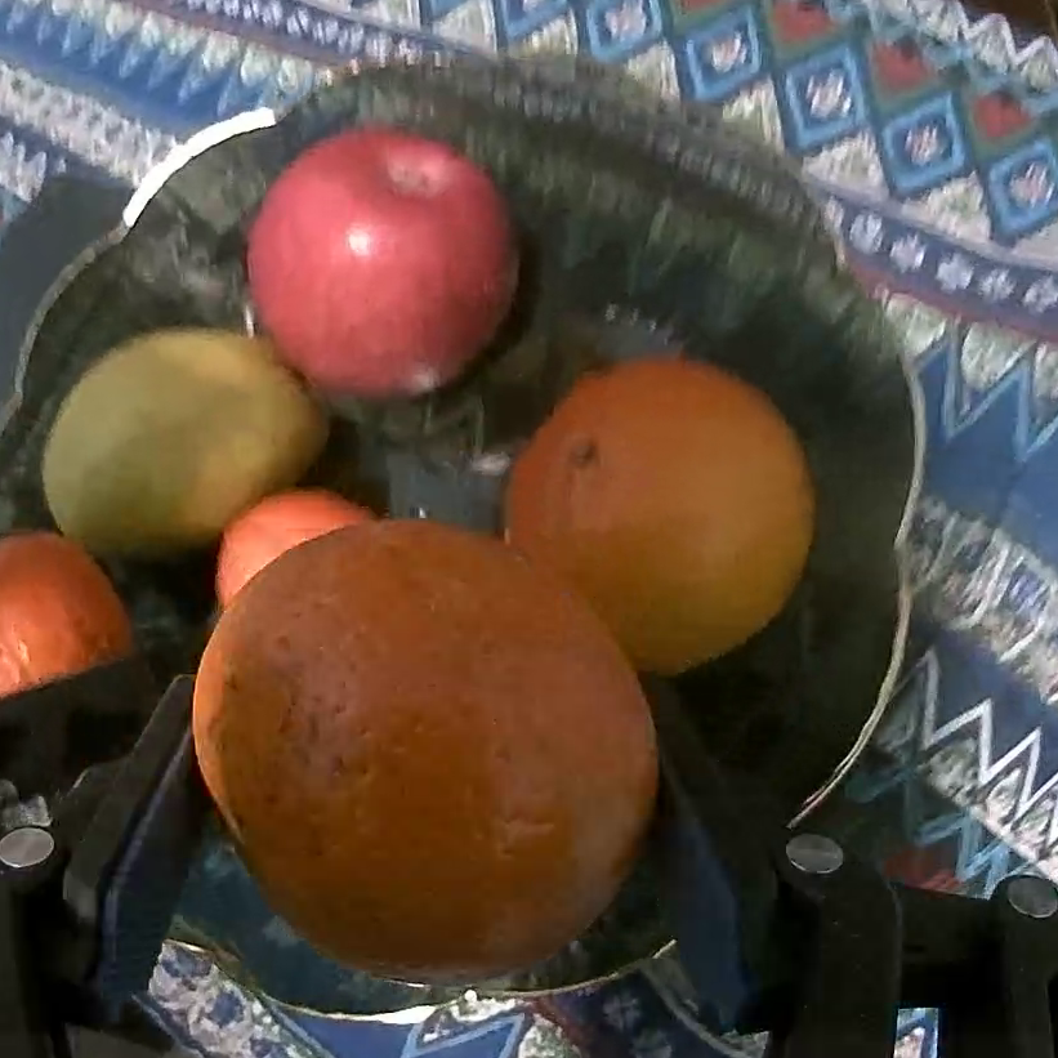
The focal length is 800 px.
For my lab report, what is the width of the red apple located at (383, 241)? Somewhere near 0.068 meters.
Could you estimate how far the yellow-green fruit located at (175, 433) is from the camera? It's 0.193 meters away.
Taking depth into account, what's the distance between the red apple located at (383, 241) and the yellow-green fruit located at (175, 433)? 0.070 meters
